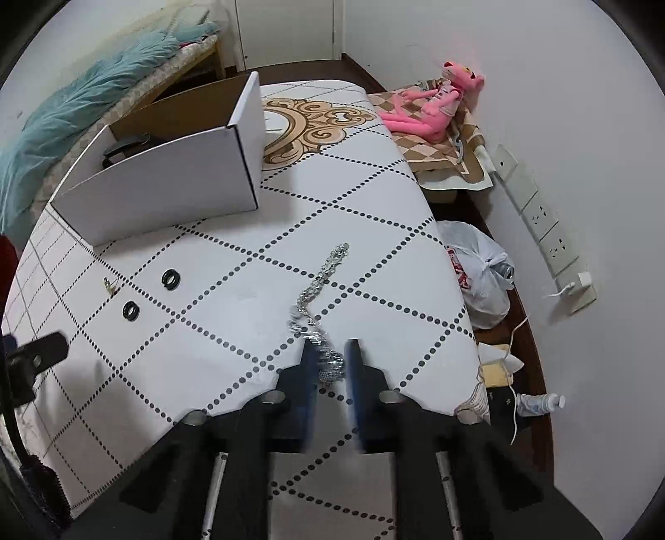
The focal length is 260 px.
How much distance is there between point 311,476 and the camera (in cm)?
10.0

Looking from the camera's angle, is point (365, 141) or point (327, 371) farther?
point (365, 141)

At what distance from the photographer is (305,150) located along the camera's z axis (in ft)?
0.688

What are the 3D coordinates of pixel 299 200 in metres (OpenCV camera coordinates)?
(-0.022, -0.060, 0.180)

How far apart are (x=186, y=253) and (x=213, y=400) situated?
3.98 inches

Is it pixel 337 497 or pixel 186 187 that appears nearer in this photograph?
pixel 337 497

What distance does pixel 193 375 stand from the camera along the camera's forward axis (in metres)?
0.122

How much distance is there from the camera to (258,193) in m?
0.178

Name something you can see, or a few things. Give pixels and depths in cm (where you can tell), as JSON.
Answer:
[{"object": "white plastic bag", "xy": [478, 266], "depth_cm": 46.0}, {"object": "patterned table", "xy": [233, 353], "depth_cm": 12.9}, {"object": "pink plush toy", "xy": [432, 104], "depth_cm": 48.5}, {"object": "silver chain", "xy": [320, 287]}]

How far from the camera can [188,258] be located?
0.516 feet

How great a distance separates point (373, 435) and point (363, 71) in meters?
1.979

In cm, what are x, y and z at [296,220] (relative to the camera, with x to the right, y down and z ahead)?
(-2.3, -4.2, 17.1)

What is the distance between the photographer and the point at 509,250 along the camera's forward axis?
1.818 feet

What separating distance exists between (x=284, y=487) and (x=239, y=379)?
0.206 ft

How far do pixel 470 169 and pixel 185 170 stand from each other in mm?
668

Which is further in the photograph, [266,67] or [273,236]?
[266,67]

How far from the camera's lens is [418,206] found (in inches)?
6.98

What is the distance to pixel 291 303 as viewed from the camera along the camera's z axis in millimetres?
143
